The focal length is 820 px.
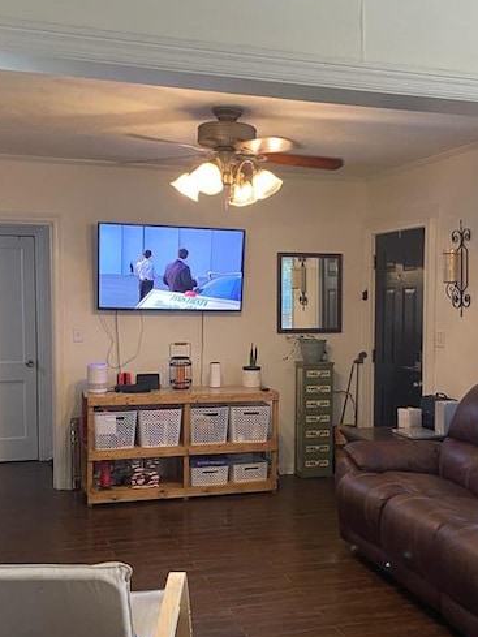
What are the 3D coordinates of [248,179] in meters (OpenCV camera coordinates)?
(0.06, -0.77, 4.61)

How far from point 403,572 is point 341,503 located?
78cm

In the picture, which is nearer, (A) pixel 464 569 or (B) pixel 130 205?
(A) pixel 464 569

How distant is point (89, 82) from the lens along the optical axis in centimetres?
418

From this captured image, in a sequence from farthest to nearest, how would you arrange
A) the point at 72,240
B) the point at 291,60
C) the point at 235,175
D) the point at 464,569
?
the point at 72,240 → the point at 235,175 → the point at 464,569 → the point at 291,60

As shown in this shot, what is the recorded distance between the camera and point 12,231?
7845 mm

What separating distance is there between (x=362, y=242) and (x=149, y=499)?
2.92 metres

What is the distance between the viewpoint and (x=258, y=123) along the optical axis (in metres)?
5.01

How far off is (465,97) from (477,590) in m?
2.08

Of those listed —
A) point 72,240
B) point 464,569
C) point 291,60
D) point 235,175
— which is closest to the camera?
point 291,60

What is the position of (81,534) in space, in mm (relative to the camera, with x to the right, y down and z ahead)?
(-1025, 1413, 5350)

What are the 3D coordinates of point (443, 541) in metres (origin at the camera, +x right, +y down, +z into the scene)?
(0.94, 1.03, 3.67)

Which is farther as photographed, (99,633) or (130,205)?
(130,205)

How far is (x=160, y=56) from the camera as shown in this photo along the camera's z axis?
6.83 feet

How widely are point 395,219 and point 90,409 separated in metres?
2.85

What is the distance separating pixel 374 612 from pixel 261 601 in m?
0.58

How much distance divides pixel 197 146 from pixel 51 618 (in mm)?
3678

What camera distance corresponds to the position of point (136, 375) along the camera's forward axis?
672cm

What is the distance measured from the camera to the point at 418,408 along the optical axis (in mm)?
6243

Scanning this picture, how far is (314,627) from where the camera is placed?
12.2 feet

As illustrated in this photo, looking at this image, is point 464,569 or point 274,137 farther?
point 274,137

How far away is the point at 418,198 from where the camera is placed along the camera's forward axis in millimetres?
6317

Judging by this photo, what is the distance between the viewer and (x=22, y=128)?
544cm
